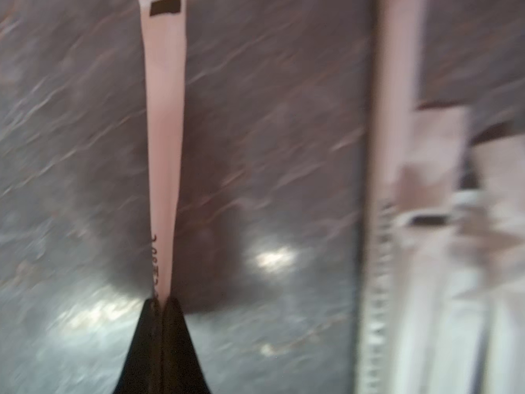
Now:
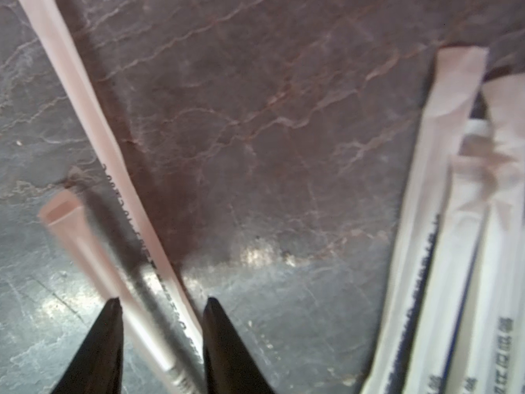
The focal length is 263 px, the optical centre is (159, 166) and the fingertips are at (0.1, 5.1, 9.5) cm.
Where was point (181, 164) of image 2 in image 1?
[134, 254]
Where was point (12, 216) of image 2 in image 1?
out of view
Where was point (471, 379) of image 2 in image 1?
out of view
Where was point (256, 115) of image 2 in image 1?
[211, 197]
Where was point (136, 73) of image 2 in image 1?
[73, 164]
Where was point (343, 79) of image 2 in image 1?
[306, 152]
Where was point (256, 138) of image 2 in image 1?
[212, 223]
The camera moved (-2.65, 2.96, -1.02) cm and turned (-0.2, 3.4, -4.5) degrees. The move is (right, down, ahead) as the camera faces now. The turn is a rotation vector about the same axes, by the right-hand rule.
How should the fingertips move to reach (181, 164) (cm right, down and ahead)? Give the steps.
In image 1: (134, 254)
Lens distortion: small
With the camera's turn undone = (134, 254) rotated by (0.2, -3.4, 4.5) degrees = (111, 251)
Disparity in y = 251 - 164 = 87 px
Pixels from centre = 251 - 166 = 85 px
Depth = (focal length · move down - pixels from centre · move ahead) / disparity = (263 · 2.96 - 85 · (-1.02)) / 87 = (778.48 - (-86.7)) / 87 = 865.18 / 87 = 9.9 cm
Right of the camera = (x - centre x) · depth / focal length = (181 - 159) · 9.9 / 263 = 0.8 cm
Down from the camera = (y - centre y) · depth / focal length = (164 - 166) · 9.9 / 263 = -0.1 cm
Offset = (right, down, depth) - fingertips = (0.8, -0.1, 9.9) - (0.1, 5.1, 9.5) = (0.7, -5.2, 0.4) cm
Would the fingertips close on that exact spot? no
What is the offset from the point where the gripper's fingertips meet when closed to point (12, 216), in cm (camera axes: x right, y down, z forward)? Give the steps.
In image 1: out of view, so can't triangulate
Depth by eye ≈ 11.3 cm
Right of the camera = (x - centre x) · depth / focal length = (12 - 159) · 11.3 / 263 = -6.3 cm
Down from the camera = (y - centre y) · depth / focal length = (216 - 166) · 11.3 / 263 = 2.1 cm
Offset = (right, down, depth) - fingertips = (-6.3, 2.1, 11.3) - (0.1, 5.1, 9.5) = (-6.4, -3.0, 1.8) cm
Would the fingertips close on that exact spot? no
